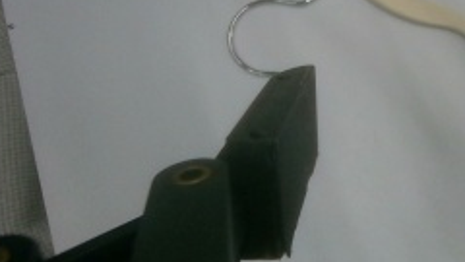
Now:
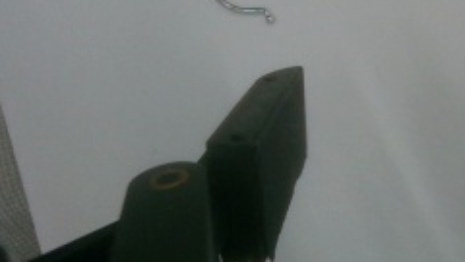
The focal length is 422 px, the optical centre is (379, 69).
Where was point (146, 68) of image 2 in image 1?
[169, 121]
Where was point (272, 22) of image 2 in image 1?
hidden
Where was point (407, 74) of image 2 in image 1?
[401, 139]
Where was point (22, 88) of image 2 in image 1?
[52, 133]
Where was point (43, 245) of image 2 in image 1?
out of view
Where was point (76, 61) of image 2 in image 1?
[104, 110]
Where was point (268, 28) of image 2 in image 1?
hidden
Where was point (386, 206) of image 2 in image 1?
[377, 256]
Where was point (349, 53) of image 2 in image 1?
[351, 117]
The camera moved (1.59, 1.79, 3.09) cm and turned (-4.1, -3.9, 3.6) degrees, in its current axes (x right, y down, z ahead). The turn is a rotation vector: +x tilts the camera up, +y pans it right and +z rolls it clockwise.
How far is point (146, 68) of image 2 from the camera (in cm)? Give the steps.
In image 1: (169, 121)
Lens distortion: small
Corrected for the turn = (169, 121) rotated by (4.1, 3.9, -3.6) degrees = (208, 101)
Parallax in x = 208 - 146 = 62 px
Pixels from centre = 208 - 379 = -171 px
Depth = (focal length * move right - pixels from centre * move ahead) / parallax = (422 * 1.59 - (-171) * 3.09) / 62 = (670.98 - (-528.39)) / 62 = 1199.37 / 62 = 19.3 cm
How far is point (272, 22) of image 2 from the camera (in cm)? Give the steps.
In image 1: hidden, so can't triangulate
Depth ≈ 20.3 cm
